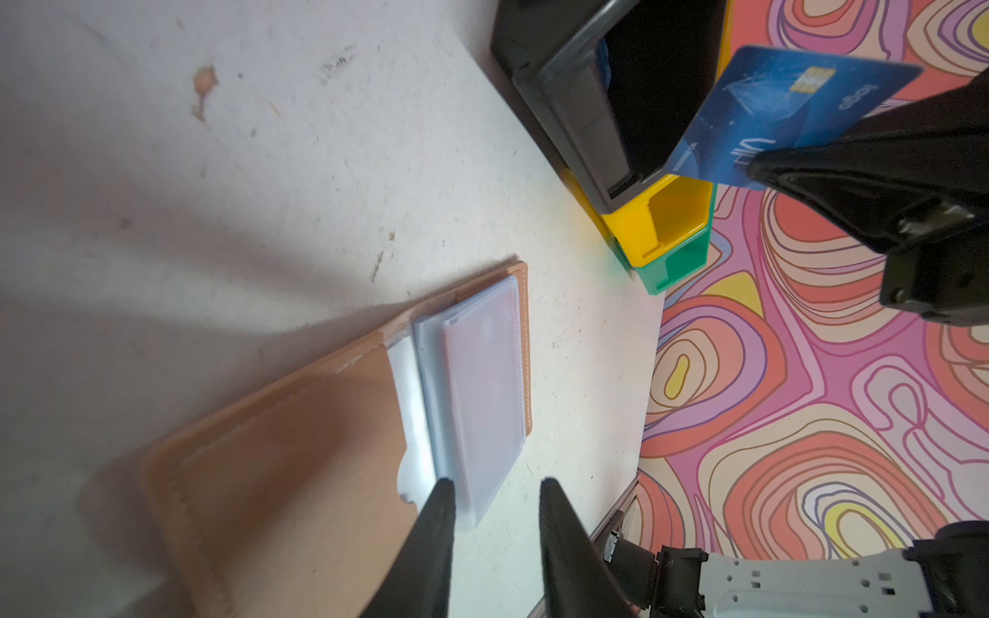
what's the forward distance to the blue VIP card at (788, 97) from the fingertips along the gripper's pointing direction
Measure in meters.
Roughly 0.085 m.

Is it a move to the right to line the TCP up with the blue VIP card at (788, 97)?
Yes.

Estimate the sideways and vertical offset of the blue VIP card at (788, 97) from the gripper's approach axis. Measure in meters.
Right by 0.111 m and up by 0.094 m.

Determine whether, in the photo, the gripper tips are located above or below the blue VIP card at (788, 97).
Below.

